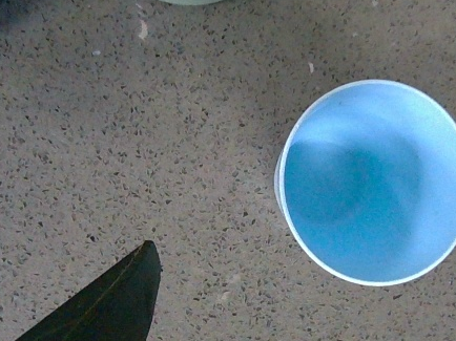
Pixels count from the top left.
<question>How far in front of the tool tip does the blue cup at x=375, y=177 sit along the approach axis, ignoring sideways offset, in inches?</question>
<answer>Looks like 4.7in.</answer>
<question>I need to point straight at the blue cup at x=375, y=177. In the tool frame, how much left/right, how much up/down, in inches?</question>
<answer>Go 1.6in right and 1.9in down.</answer>
